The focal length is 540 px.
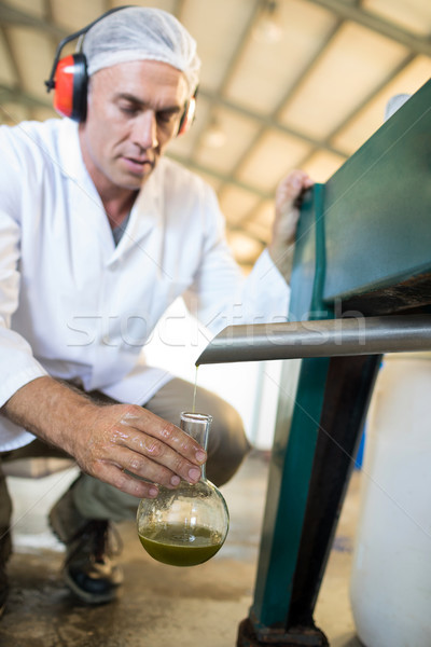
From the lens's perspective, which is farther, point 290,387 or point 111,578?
point 111,578

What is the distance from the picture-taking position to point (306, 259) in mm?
877

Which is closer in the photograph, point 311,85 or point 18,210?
point 18,210

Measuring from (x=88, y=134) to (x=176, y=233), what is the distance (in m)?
0.30

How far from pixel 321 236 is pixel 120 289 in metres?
0.52

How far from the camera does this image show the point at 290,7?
3230mm

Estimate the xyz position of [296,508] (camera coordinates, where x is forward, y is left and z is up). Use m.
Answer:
(0.81, -0.12, -0.28)

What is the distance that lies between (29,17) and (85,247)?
383cm

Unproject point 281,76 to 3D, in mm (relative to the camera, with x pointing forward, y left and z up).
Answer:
(3844, -469, 1749)

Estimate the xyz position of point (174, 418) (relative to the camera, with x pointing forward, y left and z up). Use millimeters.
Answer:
(1111, 85, -195)

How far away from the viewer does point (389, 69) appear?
3285mm

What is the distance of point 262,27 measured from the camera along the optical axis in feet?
10.8

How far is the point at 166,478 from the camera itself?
1.95ft

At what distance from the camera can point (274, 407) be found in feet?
14.6

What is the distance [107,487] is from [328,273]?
2.21 ft

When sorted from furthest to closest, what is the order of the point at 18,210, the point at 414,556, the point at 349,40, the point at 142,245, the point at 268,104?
the point at 268,104 → the point at 349,40 → the point at 142,245 → the point at 18,210 → the point at 414,556

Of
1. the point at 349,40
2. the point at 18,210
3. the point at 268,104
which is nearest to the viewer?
the point at 18,210

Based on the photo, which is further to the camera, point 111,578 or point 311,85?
point 311,85

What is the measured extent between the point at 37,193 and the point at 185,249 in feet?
1.30

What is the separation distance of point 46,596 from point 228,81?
4.01 m

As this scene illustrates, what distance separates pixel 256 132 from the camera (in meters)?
4.70

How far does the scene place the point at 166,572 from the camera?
1.20 metres

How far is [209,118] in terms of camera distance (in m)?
4.82
